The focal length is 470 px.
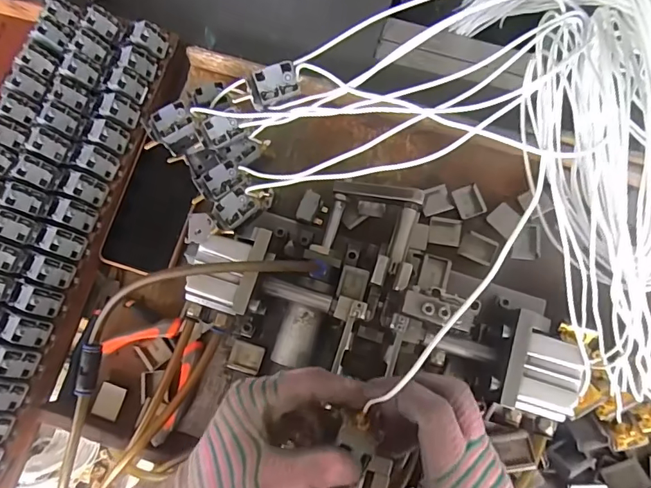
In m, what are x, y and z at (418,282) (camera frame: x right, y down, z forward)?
(0.087, 0.036, 0.438)

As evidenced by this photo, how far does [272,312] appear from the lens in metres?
0.44

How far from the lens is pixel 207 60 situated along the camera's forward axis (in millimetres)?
495

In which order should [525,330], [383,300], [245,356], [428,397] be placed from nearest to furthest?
1. [428,397]
2. [525,330]
3. [383,300]
4. [245,356]

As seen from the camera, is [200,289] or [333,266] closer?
[200,289]

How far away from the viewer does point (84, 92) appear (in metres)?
0.47

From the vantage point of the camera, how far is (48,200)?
0.45 m

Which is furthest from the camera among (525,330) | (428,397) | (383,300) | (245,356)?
(245,356)

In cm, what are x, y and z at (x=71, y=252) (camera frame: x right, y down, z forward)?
(-23.8, 0.8, 43.6)

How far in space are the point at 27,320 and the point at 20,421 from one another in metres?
0.09

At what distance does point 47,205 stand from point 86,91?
0.12 m

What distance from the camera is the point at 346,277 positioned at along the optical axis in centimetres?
43.9

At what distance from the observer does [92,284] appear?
462 millimetres

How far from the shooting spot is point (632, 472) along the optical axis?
0.41 m

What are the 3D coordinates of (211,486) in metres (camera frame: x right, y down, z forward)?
(-0.067, 0.142, 0.274)

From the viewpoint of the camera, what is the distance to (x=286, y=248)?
455 millimetres

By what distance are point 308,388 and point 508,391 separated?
0.520 feet

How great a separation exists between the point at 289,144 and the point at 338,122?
57 millimetres

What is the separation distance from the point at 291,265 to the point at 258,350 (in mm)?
104

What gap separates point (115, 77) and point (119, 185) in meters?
0.11

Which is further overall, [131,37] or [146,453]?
[131,37]

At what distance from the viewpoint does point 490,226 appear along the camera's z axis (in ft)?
1.51

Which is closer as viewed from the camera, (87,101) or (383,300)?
(383,300)
